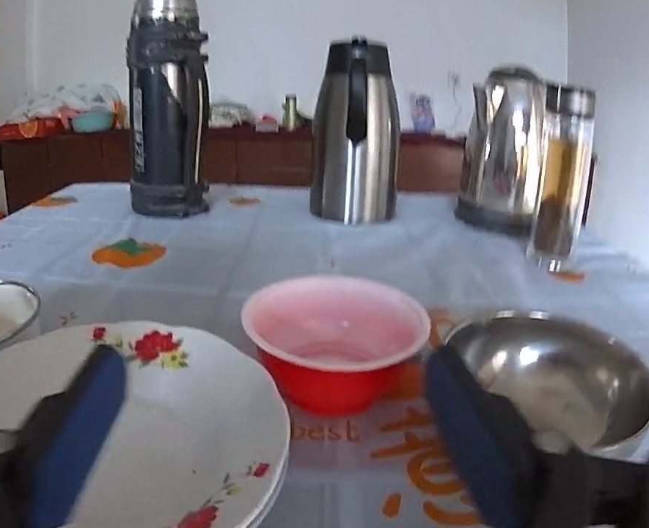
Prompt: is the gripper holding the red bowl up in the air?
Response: no, it's resting on the table

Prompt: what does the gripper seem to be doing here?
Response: it looks like it's about to pick up or move some of the dishes on the table.

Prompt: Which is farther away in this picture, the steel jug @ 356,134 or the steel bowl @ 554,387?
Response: steel jug

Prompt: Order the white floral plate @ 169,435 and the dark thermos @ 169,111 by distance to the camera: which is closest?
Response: white floral plate

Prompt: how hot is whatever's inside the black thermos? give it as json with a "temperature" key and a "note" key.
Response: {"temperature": null, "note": "can't tell from a photo"}

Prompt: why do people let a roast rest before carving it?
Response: resting lets the juices settle back into the meat so less runs out when you cut it.

